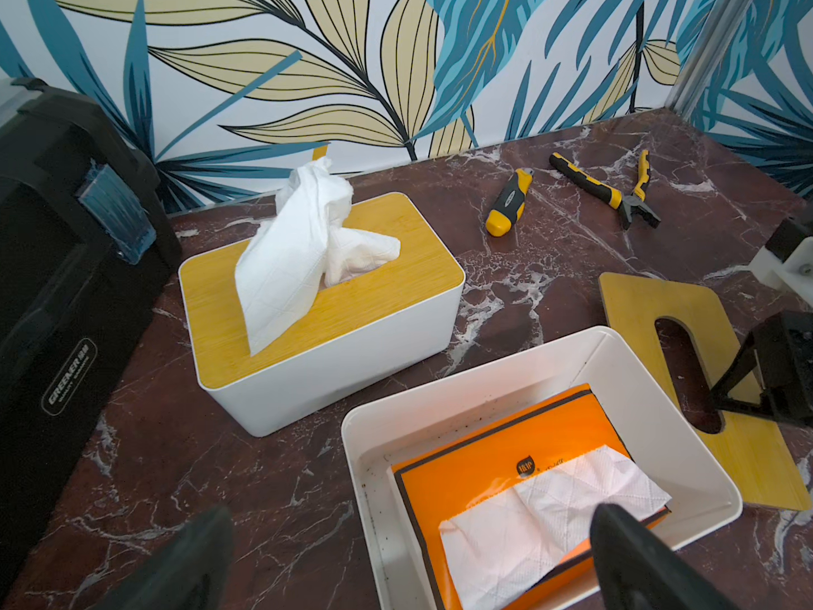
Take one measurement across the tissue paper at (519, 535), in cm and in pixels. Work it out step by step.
Actual span ~ 13.0 cm
Opposite edges: (451, 578), (634, 464)
Span in the image = sqrt((634 - 451)**2 + (578 - 464)**2) = 216 px
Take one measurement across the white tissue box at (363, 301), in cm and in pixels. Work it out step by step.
Actual span ~ 21.1 cm
Opposite edges: (193, 357), (462, 270)
Span in the image = sqrt((462 - 193)**2 + (357 - 270)**2) = 283 px
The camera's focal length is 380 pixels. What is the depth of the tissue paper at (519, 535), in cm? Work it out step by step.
Distance from the camera = focal length * actual span / span in the image = 380 * 13.0 / 216 = 22.9 cm
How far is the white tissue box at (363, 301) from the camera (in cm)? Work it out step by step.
Distance from the camera = focal length * actual span / span in the image = 380 * 21.1 / 283 = 28.3 cm
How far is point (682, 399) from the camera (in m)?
0.354
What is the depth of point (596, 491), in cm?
22.6
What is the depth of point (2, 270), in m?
0.245
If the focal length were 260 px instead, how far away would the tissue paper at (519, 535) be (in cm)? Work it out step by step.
Distance from the camera = focal length * actual span / span in the image = 260 * 13.0 / 216 = 15.6 cm
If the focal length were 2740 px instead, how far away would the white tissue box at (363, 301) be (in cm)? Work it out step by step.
Distance from the camera = focal length * actual span / span in the image = 2740 * 21.1 / 283 = 204.3 cm
